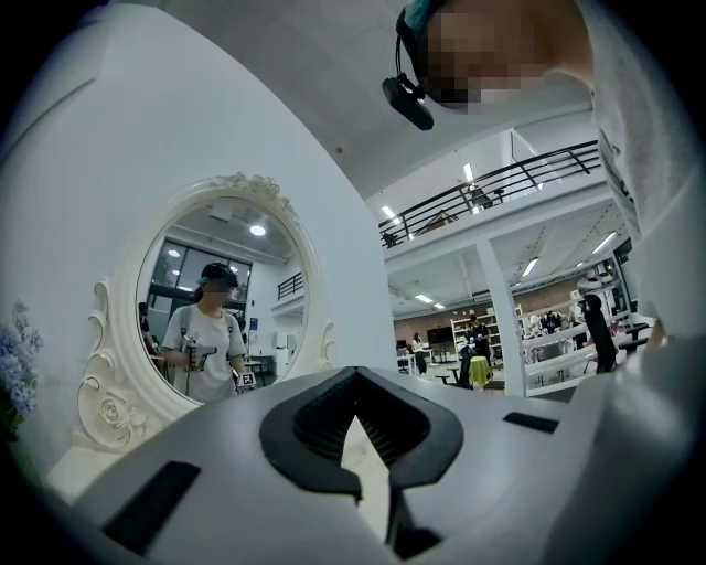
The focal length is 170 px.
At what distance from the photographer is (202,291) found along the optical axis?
359mm

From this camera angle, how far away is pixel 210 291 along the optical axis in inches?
14.81

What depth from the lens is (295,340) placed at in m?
0.496

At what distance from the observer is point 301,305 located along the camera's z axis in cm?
55.1

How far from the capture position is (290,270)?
1.873 ft
